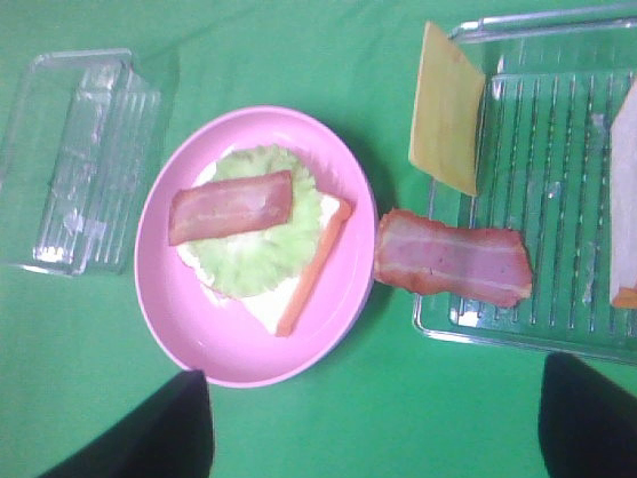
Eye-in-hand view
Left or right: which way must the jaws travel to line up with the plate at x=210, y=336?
left
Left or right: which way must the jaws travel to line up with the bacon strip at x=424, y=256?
right
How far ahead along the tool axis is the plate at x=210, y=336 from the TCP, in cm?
roughly 29.3 cm
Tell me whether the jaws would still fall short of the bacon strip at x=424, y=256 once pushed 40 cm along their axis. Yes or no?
no
